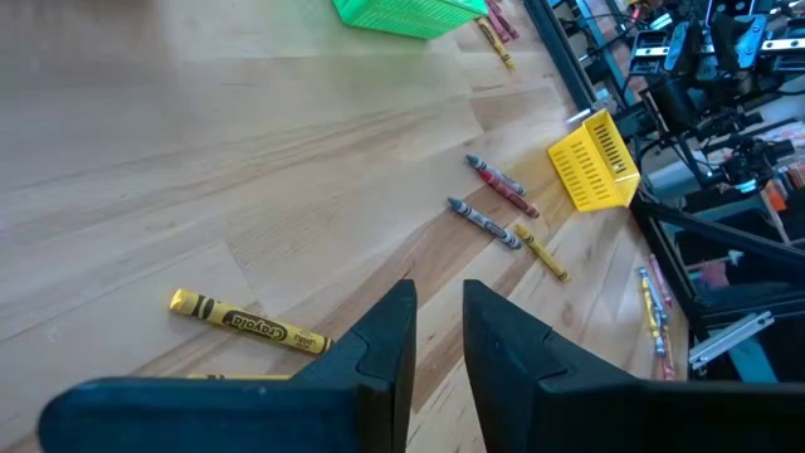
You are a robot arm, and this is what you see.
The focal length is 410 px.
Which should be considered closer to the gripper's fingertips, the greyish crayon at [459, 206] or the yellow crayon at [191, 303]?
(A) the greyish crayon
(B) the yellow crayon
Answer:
(B) the yellow crayon
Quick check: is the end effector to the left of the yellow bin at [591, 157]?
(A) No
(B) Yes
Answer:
(B) Yes
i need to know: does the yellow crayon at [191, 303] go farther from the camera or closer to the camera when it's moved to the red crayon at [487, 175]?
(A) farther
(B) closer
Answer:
(A) farther
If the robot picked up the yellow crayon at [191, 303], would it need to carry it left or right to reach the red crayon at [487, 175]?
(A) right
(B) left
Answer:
(A) right
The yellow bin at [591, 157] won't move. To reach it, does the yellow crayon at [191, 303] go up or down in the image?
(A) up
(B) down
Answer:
(A) up
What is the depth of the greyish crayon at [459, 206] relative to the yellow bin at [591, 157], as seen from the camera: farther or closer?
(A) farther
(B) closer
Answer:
(B) closer
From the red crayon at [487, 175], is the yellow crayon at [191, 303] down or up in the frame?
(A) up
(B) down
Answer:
(B) down
